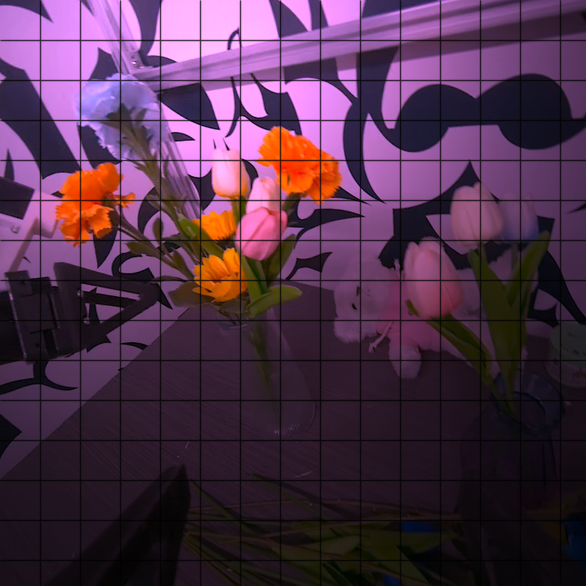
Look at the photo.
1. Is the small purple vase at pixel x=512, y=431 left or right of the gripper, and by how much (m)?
right by 0.152
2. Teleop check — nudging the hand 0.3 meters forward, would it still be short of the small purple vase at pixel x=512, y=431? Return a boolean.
false
